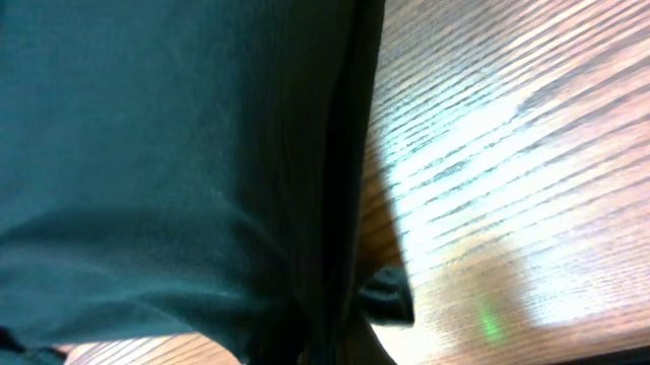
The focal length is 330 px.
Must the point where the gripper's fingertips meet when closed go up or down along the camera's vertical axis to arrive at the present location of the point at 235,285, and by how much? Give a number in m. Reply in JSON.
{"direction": "down", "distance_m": 0.019}

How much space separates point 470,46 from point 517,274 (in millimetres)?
126

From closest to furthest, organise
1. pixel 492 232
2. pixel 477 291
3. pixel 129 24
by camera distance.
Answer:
pixel 129 24 → pixel 492 232 → pixel 477 291

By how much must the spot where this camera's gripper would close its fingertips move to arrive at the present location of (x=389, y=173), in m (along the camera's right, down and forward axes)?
(0.029, -0.038, 0.048)

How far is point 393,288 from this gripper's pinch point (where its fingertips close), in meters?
0.103

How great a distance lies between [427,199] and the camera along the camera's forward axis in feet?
0.490

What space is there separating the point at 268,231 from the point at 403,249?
70 mm

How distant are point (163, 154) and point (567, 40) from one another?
15.3cm

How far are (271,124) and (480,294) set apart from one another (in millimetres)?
151

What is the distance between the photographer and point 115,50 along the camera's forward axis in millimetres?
113

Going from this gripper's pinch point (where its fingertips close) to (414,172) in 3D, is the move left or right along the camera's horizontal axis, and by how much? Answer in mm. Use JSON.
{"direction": "right", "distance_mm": 40}

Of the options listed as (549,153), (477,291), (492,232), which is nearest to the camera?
(549,153)

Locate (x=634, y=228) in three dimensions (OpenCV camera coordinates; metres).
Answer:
(0.143, 0.022, 0.150)

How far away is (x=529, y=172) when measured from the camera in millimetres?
137

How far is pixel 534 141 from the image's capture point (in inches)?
5.05

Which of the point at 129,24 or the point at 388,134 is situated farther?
the point at 388,134

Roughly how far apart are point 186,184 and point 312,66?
0.246 ft

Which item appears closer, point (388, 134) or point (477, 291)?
point (388, 134)

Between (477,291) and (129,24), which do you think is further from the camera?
(477,291)

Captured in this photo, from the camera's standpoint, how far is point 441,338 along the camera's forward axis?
21.6 centimetres

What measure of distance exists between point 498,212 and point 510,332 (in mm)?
105

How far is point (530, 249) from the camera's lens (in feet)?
0.533

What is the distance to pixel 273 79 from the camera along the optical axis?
0.118 m

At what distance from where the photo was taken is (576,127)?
0.405 feet

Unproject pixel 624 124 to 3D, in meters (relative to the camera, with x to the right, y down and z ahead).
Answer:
(0.112, -0.021, 0.121)

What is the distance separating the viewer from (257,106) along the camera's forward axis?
0.404 ft

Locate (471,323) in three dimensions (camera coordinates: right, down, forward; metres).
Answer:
(0.093, 0.089, 0.204)
